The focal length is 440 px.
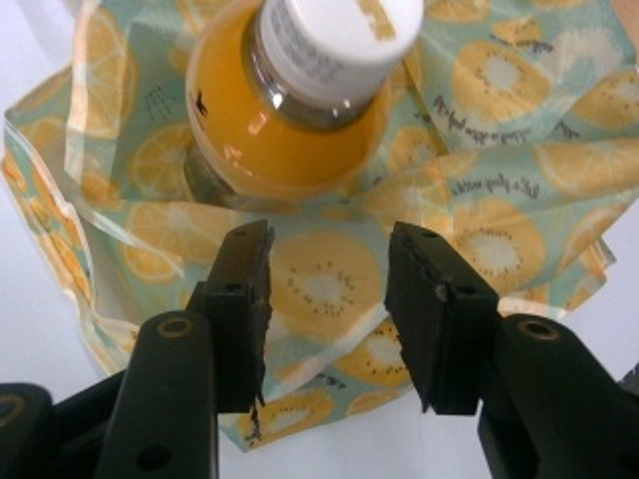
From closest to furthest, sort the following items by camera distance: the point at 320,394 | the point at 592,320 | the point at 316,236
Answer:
the point at 316,236 → the point at 320,394 → the point at 592,320

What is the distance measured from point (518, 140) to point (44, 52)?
0.243 meters

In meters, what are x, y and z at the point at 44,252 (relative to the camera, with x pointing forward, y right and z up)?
(0.202, -0.134, -0.006)

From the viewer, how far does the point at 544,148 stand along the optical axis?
198 mm

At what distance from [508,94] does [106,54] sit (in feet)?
0.593

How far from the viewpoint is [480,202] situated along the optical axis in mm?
197

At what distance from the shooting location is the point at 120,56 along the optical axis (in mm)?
159

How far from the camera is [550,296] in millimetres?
233

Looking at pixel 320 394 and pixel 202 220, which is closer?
pixel 202 220

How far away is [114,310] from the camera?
17.7 cm

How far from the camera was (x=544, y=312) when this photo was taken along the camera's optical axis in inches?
9.17

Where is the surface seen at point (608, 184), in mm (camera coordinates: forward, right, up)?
(193, 122, 23)

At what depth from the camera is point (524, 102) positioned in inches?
8.42

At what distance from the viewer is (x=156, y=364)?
2.38 inches

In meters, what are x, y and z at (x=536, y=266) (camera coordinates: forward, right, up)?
(0.197, 0.094, -0.012)

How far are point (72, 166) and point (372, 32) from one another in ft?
0.499

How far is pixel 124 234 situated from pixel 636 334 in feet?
1.121

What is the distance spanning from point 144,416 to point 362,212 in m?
0.142

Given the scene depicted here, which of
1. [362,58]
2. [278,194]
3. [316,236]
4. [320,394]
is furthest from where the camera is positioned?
[320,394]

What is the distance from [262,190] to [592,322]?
279 millimetres

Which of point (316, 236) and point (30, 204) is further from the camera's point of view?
point (30, 204)

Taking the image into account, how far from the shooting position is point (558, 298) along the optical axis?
0.769 feet

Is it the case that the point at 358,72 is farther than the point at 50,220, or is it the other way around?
the point at 50,220
